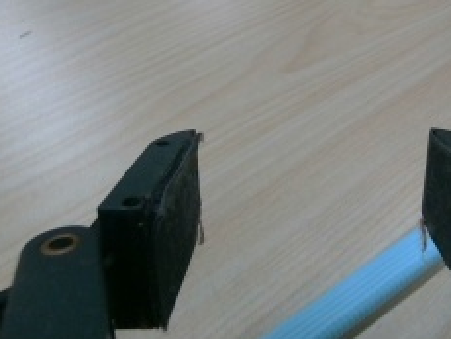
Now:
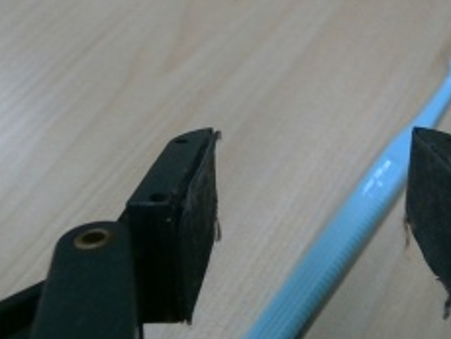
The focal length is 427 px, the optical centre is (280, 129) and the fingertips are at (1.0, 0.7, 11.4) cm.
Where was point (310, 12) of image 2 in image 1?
[429, 55]
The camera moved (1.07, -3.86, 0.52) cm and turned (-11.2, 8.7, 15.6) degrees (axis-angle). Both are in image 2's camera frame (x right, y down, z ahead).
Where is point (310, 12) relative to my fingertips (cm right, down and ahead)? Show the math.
Match in image 1: (429, 55)
Lens distortion: small
Without the rotation = (429, 55) rotated by (11.2, -8.7, -15.6) degrees = (330, -60)
Shift in y = -60 - 12 = -72 px
Pixels from centre = -60 - 129 = -189 px
Depth = (focal length * move down - pixels from centre * move ahead) / shift = (427 * (-3.86) - (-189) * 0.52) / (-72) = (-1648.22 - (-98.28)) / (-72) = -1549.94 / (-72) = 21.5 cm
Right of the camera = (x - centre x) * depth / focal length = (310 - 280) * 21.5 / 427 = 1.5 cm
Down from the camera = (y - centre y) * depth / focal length = (12 - 129) * 21.5 / 427 = -5.9 cm
From the fingertips = (right, down, depth) - fingertips = (1.5, -5.9, 21.5) - (1.0, 0.7, 11.4) = (0.5, -6.6, 10.1) cm
Would the fingertips close on that exact spot? no
